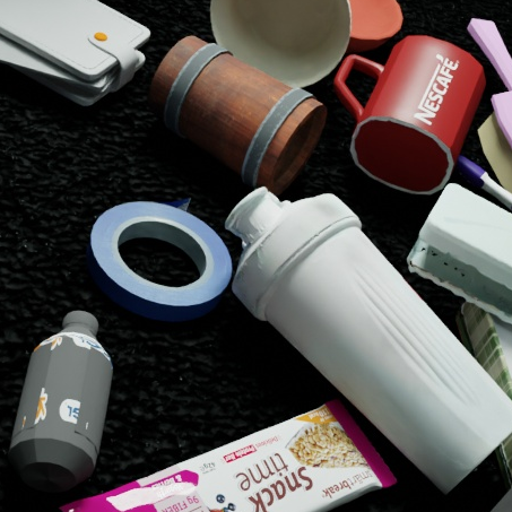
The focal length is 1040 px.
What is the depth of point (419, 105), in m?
0.798
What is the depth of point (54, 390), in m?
0.555
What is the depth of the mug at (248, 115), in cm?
78.5
